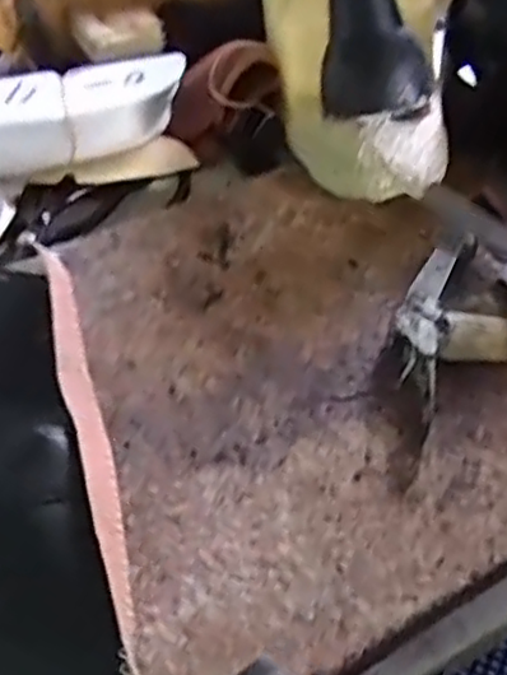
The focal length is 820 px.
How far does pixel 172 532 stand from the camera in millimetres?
391

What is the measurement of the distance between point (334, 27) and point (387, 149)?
0.270 ft

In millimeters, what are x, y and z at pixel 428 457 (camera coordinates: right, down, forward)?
(89, 61, 409)

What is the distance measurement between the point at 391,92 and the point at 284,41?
0.295 feet

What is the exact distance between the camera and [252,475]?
1.346 feet

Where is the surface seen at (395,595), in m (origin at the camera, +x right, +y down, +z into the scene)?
(0.064, 0.116, 0.367)

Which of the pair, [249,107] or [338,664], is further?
[249,107]

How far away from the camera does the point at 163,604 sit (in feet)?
1.214

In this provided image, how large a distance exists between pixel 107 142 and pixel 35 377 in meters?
0.221

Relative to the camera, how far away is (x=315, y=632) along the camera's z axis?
359 millimetres

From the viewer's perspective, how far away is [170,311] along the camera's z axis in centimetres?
48.2

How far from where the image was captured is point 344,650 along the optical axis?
13.91 inches

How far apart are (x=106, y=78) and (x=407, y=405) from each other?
345 mm

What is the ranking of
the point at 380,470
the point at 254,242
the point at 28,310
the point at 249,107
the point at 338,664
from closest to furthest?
the point at 338,664 < the point at 380,470 < the point at 28,310 < the point at 254,242 < the point at 249,107

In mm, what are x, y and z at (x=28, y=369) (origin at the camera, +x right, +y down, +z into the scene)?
(-114, 17, 435)

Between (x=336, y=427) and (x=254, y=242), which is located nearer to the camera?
(x=336, y=427)

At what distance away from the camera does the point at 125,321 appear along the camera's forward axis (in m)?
0.477

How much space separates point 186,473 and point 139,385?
0.204 ft

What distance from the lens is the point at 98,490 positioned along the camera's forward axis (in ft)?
1.183

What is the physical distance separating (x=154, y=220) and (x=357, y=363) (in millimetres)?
171

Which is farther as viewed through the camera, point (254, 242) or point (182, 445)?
point (254, 242)

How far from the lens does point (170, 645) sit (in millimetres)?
359

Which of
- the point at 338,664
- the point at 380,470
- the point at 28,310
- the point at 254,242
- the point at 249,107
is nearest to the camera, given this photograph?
the point at 338,664
